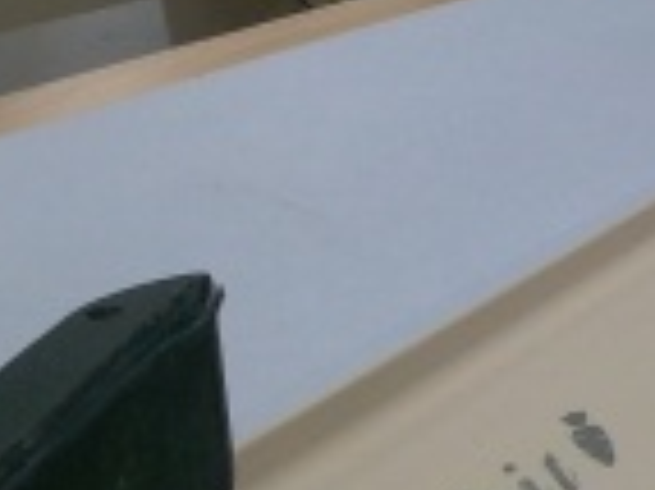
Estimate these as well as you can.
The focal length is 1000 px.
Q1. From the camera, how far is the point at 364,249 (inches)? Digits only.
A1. 12.5

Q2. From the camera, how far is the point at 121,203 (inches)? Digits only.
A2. 14.2

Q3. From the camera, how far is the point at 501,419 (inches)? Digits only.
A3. 9.3

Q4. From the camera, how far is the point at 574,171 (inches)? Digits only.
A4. 13.7

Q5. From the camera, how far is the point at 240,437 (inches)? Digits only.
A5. 9.8

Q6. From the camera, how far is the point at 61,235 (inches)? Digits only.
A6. 13.6

